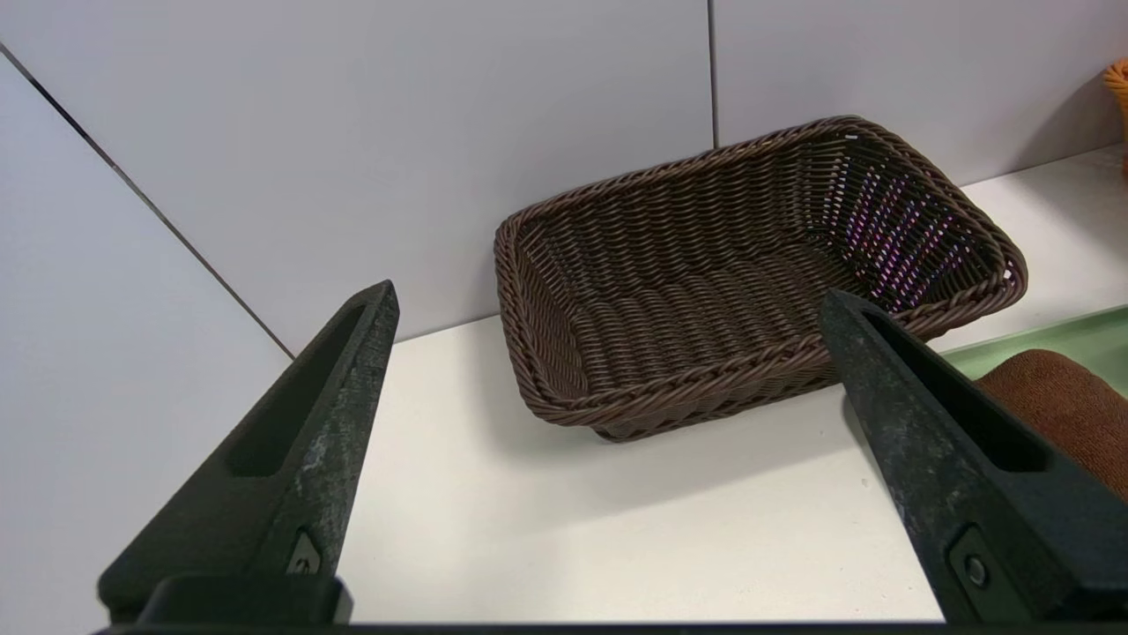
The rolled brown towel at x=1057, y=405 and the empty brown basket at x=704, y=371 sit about 18 centimeters from each other.
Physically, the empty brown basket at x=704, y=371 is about 30 centimeters in length.
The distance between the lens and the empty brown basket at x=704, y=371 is 31 centimeters.
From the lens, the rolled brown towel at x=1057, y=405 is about 29 centimeters away.
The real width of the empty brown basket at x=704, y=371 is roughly 19 centimeters.
